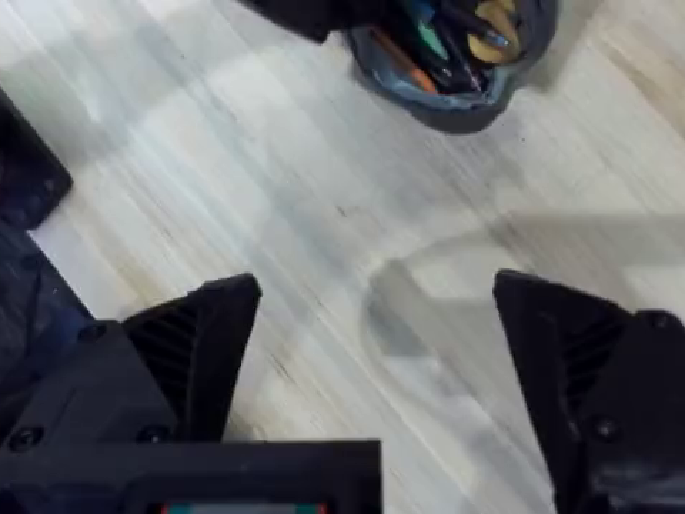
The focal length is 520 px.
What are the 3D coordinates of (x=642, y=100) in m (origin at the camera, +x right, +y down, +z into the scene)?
(0.200, -0.104, 0.335)

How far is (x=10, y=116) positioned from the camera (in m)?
0.47

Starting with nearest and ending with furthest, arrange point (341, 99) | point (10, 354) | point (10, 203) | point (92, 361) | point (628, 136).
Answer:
point (92, 361) < point (628, 136) < point (341, 99) < point (10, 203) < point (10, 354)

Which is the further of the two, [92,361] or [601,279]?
[601,279]

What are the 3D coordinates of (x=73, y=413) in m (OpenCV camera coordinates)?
(-0.060, 0.035, 0.121)

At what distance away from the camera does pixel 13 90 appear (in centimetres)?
47.9

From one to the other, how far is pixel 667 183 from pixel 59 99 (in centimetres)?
48.9

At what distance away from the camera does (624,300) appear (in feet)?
1.16

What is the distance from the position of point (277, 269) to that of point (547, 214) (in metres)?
0.21

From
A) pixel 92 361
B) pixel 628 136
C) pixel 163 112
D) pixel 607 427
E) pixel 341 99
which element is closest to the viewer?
pixel 607 427

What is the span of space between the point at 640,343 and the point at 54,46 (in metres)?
0.51

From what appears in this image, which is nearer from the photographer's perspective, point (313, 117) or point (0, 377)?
point (313, 117)

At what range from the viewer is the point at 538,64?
1.153ft

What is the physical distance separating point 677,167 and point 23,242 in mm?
1707

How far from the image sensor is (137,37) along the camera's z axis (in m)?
0.44

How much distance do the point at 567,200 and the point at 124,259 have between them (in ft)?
1.20

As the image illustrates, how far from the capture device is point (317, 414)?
0.43 meters

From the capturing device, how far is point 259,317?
1.426 feet

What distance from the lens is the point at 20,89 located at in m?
0.48

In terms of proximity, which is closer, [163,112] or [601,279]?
[601,279]

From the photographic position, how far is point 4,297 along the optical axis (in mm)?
1636

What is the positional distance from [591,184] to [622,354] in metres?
0.27

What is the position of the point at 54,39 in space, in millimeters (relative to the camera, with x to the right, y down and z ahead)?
(-247, -188, 461)
